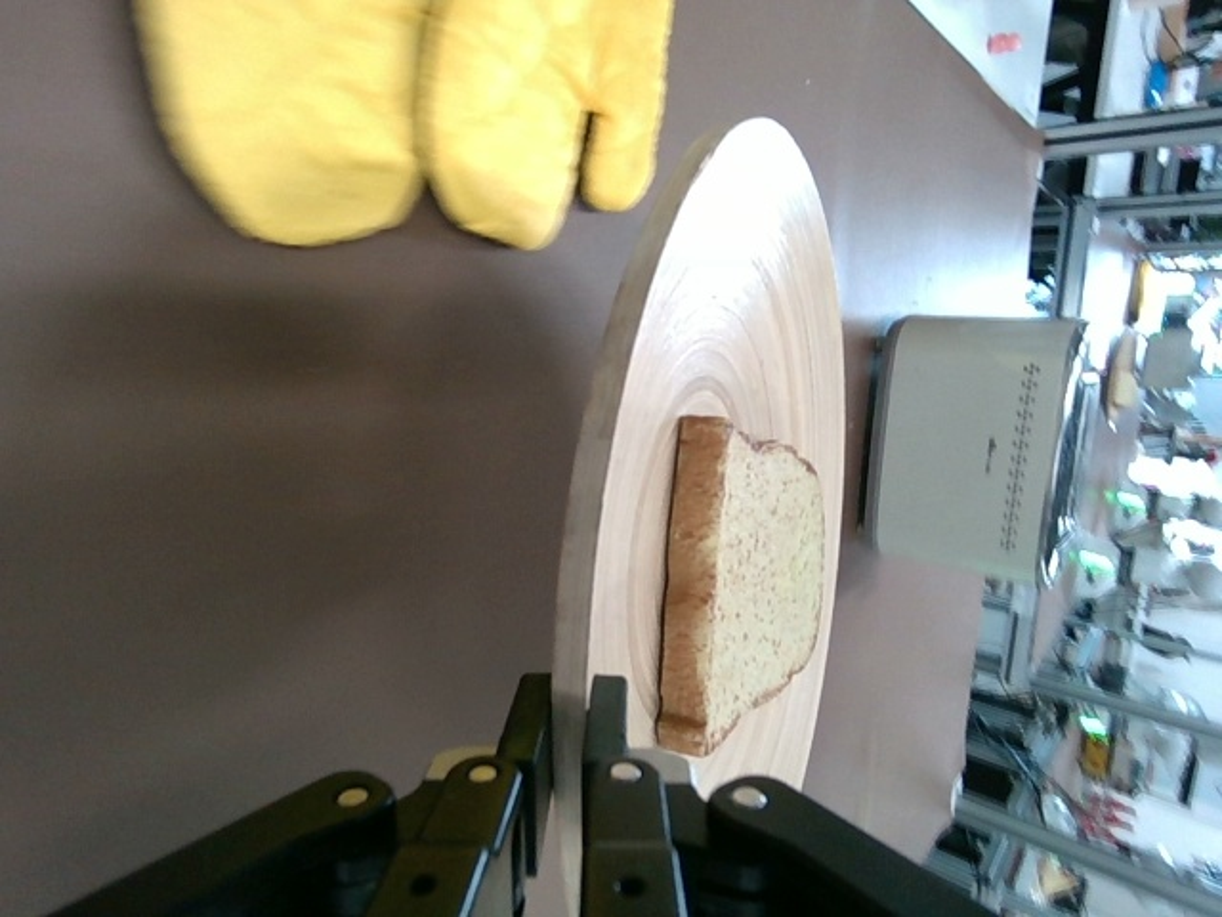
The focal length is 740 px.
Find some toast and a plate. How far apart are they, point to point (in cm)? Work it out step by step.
Toast: at (755, 572), depth ~ 27.8 cm
Plate: at (736, 289), depth ~ 26.2 cm
Gap in the image plane ~ 10.3 cm
Depth gap = 27.8 - 26.2 = 1.6 cm
Total distance = sqrt(gap in the image plane**2 + depth gap**2) = sqrt(10.3**2 + 1.6**2) = 10.4 cm
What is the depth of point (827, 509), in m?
0.36
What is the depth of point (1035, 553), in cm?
60.9
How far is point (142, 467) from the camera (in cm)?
23.4
